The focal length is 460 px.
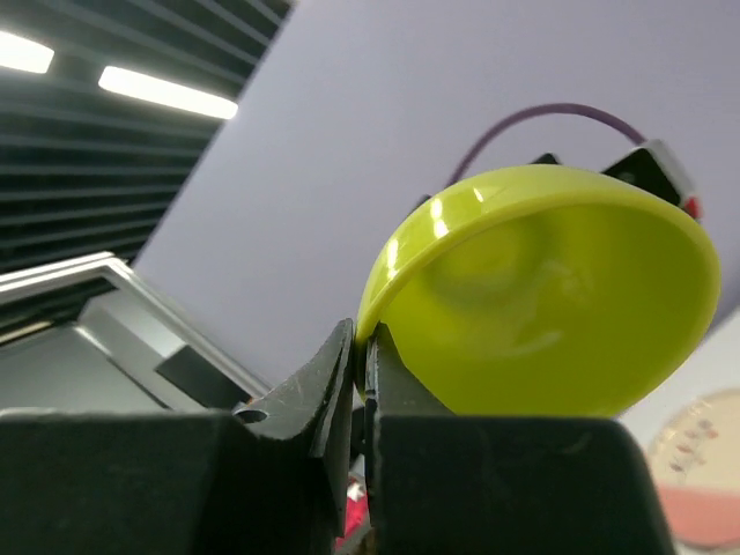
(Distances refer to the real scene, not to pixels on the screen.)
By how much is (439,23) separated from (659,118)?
0.378m

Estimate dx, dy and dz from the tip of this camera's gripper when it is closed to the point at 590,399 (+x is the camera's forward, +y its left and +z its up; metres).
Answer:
(0.022, -0.086, -0.029)

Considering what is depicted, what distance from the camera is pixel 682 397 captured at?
2.187ft

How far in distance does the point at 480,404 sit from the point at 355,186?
674 mm

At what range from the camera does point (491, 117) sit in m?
0.748

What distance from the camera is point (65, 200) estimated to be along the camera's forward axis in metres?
3.418

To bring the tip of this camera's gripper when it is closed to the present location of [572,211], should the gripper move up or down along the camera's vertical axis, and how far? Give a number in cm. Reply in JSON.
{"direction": "up", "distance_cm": 4.2}

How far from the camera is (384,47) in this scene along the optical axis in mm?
756

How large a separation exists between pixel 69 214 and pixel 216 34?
1773 mm

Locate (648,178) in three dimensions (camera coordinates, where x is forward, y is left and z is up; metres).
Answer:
(0.266, -0.159, 0.057)

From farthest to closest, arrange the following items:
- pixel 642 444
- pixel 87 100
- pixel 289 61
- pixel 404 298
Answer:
1. pixel 87 100
2. pixel 289 61
3. pixel 642 444
4. pixel 404 298

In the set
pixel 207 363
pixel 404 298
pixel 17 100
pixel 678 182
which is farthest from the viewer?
pixel 17 100

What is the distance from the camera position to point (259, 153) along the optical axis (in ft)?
2.738

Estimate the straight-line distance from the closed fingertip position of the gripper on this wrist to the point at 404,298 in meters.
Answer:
0.032

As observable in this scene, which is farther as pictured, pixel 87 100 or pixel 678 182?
pixel 87 100

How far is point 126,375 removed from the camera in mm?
3009

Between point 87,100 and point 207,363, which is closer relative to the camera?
point 207,363

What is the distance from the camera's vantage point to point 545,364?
0.602 ft

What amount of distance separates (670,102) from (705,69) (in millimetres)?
62

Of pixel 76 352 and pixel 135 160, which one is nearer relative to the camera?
pixel 76 352

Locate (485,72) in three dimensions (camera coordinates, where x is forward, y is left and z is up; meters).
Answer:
(0.735, -0.172, 0.330)

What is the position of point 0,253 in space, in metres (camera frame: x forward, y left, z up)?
(3.205, 2.701, 0.152)

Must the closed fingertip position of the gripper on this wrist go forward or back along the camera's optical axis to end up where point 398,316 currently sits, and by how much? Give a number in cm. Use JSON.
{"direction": "forward", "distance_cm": 2.5}

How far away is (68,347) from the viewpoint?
2970 millimetres

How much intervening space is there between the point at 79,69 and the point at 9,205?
1.059 meters

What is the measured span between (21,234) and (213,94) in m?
1.782

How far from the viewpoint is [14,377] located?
2666 millimetres
